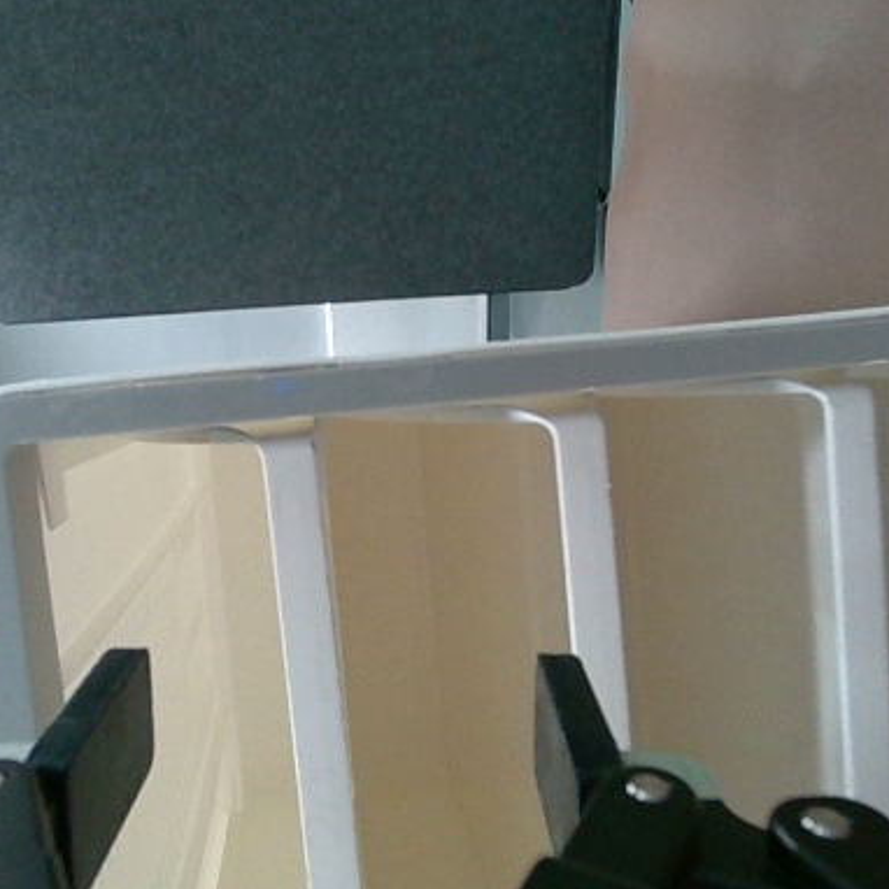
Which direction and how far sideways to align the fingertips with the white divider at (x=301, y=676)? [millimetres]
11 left
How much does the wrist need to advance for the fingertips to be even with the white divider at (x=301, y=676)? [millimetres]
39
